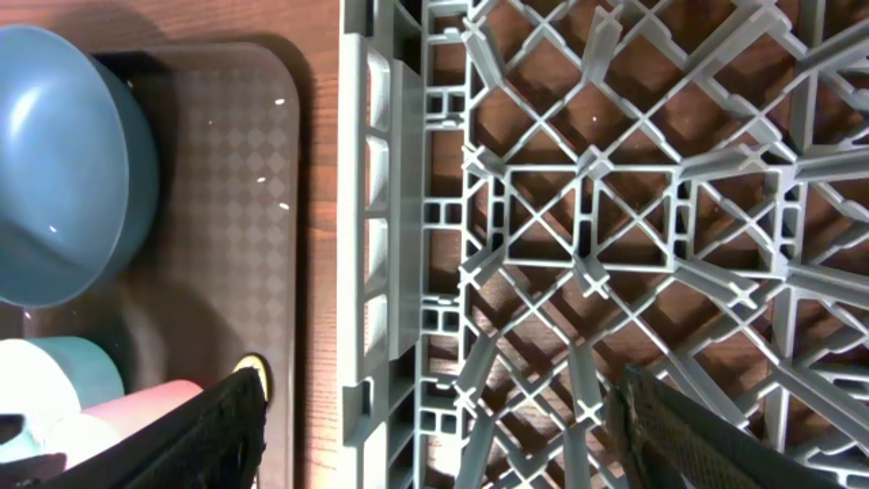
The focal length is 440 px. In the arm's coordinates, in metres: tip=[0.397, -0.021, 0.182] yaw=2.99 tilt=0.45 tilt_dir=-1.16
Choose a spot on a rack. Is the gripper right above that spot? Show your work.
Rack: at (394, 204)
Where the gripper would land: (507, 283)
Error right in the image ~ -0.055 m
Error up in the image ~ 0.048 m
Image right, in the arm's axes = (cos(yaw), sin(yaw)) = (cos(2.99), sin(2.99)) = (-0.989, 0.151)
Image up, in the arm's axes = (-sin(yaw), cos(yaw)) = (-0.151, -0.989)
Move = error right * image right + error up * image up = -0.055 * (-0.989, 0.151) + 0.048 * (-0.151, -0.989) = (0.047, -0.056) m
Goal = tip + move = (0.397, -0.021) + (0.047, -0.056) = (0.444, -0.077) m
Length of the move = sqrt(0.047**2 + (-0.056)**2) = 0.073 m
Lined up (within 0.02 m)? 0.073 >= 0.02, so no
